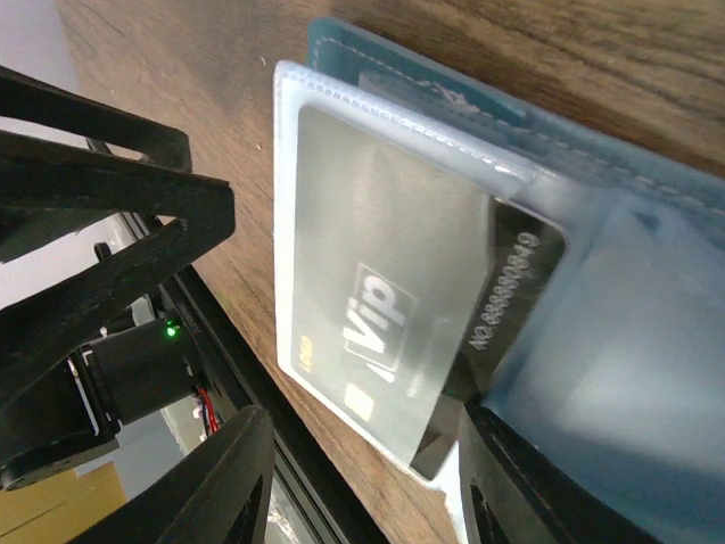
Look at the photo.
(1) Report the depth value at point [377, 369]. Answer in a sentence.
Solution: That's 0.112 meters.
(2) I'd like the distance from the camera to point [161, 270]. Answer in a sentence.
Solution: It's 0.113 meters away.
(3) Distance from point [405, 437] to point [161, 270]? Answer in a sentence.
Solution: It comes to 0.077 meters.
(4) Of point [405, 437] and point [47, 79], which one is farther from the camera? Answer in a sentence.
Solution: The farther one is point [47, 79].
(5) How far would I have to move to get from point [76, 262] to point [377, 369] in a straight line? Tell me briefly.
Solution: Somewhere around 0.580 meters.
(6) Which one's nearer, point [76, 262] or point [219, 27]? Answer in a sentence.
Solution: Point [219, 27] is closer to the camera.
